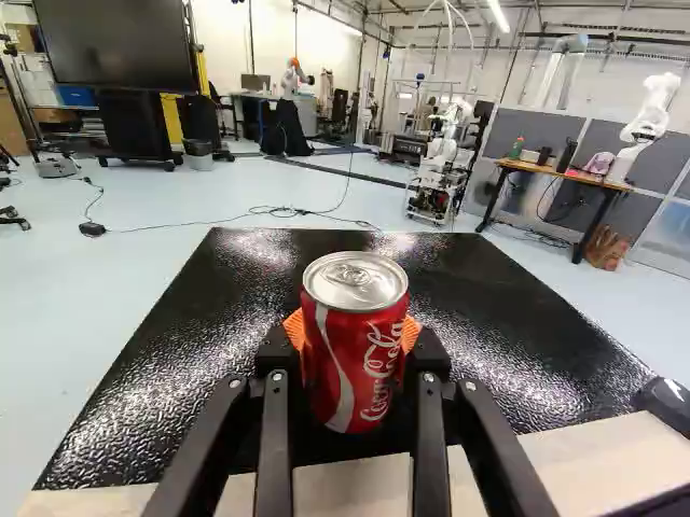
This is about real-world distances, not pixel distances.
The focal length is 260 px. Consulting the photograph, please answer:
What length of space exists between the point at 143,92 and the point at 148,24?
0.70 meters

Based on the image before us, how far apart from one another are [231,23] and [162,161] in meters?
3.84

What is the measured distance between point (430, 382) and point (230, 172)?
421.8 cm

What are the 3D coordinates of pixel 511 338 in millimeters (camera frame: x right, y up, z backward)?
(162, -71, -264)

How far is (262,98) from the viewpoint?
5344 mm

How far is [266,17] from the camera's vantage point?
213.04 inches

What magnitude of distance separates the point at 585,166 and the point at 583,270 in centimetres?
103.9

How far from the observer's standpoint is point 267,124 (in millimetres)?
4968

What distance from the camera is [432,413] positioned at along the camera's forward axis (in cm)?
10.9

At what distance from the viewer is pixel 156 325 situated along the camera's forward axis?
9.55 inches

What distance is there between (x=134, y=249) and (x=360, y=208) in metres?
2.05

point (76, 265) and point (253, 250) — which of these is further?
point (76, 265)

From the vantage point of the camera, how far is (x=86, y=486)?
140 millimetres

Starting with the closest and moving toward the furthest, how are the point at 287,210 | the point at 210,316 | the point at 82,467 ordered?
the point at 82,467 → the point at 210,316 → the point at 287,210

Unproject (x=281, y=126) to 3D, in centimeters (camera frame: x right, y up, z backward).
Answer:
(-133.0, 267.0, -480.2)

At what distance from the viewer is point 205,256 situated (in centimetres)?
34.8

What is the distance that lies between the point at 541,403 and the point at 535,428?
1.06 inches

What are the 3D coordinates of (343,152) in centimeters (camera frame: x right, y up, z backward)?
(-23.7, 275.8, -606.5)

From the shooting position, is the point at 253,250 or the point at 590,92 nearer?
the point at 253,250

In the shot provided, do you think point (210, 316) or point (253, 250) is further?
point (253, 250)

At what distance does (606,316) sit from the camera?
1705mm

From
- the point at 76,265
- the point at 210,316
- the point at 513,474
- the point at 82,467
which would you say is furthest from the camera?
the point at 76,265

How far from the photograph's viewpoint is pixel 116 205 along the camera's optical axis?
2346mm
